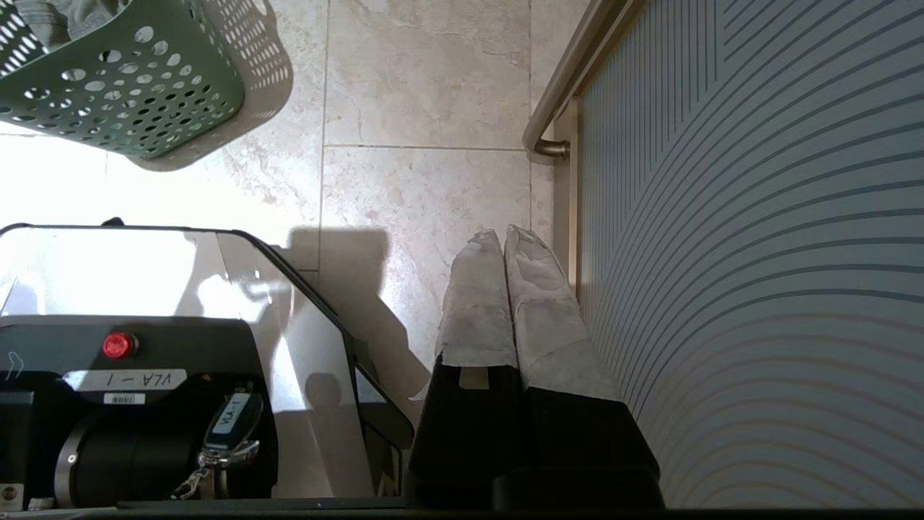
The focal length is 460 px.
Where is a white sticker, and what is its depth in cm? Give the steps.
Position in the image: (84, 380)
Edges: (63, 380), (185, 380)
Size in the image = 185 − 63 = 122 px
Real size ≈ 12.0 cm
Depth = focal length × real size / size in the image = 460 × 12.0 / 122 = 45.2 cm
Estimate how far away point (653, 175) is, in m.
0.407
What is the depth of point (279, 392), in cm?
47.0
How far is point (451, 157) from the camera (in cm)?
73.8
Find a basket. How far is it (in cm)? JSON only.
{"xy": [139, 85], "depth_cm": 52.3}
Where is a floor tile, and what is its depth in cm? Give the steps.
Position in the image: (428, 58)
Edges: (328, 74), (528, 74)
Size in the image = 528 − 328 = 200 px
Real size ≈ 32.2 cm
Depth = focal length × real size / size in the image = 460 × 32.2 / 200 = 74.1 cm
